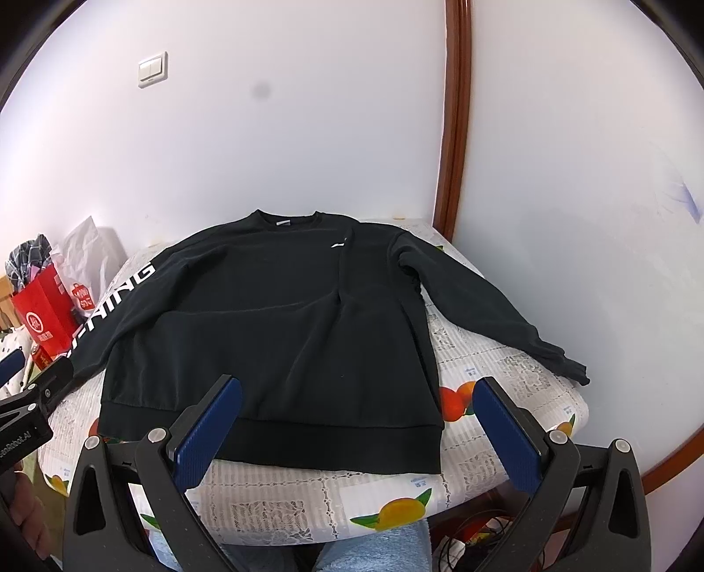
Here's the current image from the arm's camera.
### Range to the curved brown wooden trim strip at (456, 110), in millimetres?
About 666 millimetres.

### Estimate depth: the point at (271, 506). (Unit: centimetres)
Close to 20.2 centimetres.

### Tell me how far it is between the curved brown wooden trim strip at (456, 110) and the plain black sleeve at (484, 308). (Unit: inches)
Around 25.3 inches, point to point.

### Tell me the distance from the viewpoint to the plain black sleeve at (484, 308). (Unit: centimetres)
It's 46.1 centimetres away.

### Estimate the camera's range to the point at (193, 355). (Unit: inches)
12.9 inches from the camera.

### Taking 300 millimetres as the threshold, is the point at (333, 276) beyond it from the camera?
yes

